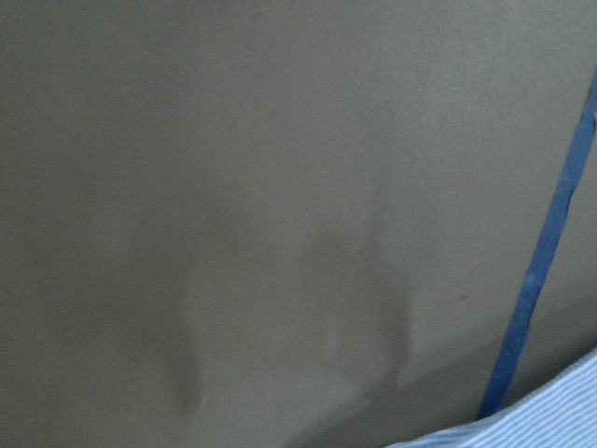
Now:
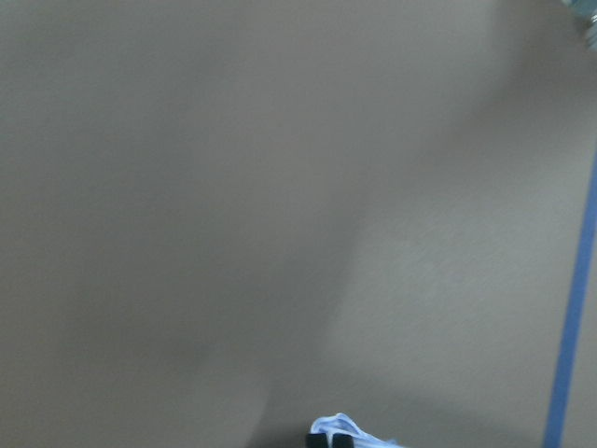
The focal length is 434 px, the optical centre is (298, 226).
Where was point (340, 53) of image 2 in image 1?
out of view
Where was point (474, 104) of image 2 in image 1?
out of view
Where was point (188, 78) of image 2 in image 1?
out of view
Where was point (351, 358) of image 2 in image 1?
out of view
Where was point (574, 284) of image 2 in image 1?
out of view
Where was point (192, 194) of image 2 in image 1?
out of view
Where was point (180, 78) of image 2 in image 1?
out of view
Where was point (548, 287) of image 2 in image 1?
out of view
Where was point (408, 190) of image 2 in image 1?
out of view
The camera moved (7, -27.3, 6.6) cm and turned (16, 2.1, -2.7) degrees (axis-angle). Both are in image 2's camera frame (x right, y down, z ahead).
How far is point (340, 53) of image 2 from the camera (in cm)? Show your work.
Same point in image 1: out of view, so can't triangulate
Depth ≈ 26.0 cm
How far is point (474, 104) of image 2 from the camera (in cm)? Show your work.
Same point in image 1: out of view, so can't triangulate
Depth ≈ 26.7 cm
